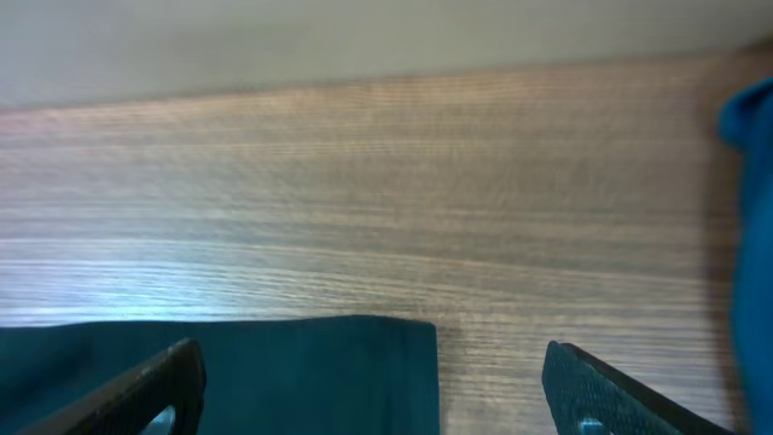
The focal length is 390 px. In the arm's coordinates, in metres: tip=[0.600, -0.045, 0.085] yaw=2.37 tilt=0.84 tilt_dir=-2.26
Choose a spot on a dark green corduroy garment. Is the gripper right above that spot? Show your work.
Dark green corduroy garment: pixel (333, 375)
Spot straight below the gripper: (400, 371)
Offset right in the picture: about -0.032 m
Offset up in the picture: about -0.002 m
Picture right, in the arm's axes = (cos(yaw), sin(yaw)) = (cos(2.37), sin(2.37)) = (-0.717, 0.697)
Picture up, in the arm's axes = (-sin(yaw), cos(yaw)) = (-0.697, -0.717)
Move = offset right * picture right + offset up * picture up = -0.032 * (-0.717, 0.697) + (-0.002) * (-0.697, -0.717) = (0.024, -0.021) m
New position = tip + move = (0.600, -0.045) + (0.024, -0.021) = (0.624, -0.066) m
Distance to move = sqrt(0.024^2 + (-0.021)^2) = 0.032 m
Lined up (within 0.02 m)? 0.032 >= 0.02, so no
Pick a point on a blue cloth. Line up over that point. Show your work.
Blue cloth: pixel (747, 112)
Spot straight below the gripper: (400, 371)
Offset right in the picture: about 0.172 m
Offset up in the picture: about 0.117 m
Picture right, in the arm's axes = (cos(yaw), sin(yaw)) = (cos(2.37), sin(2.37)) = (-0.717, 0.697)
Picture up, in the arm's axes = (-sin(yaw), cos(yaw)) = (-0.697, -0.717)
Move = offset right * picture right + offset up * picture up = 0.172 * (-0.717, 0.697) + 0.117 * (-0.697, -0.717) = (-0.205, 0.036) m
New position = tip + move = (0.600, -0.045) + (-0.205, 0.036) = (0.395, -0.009) m
Distance to move = sqrt((-0.205)^2 + 0.036^2) = 0.208 m
Lined up to begin with (within 0.02 m)? 0.208 >= 0.02, so no
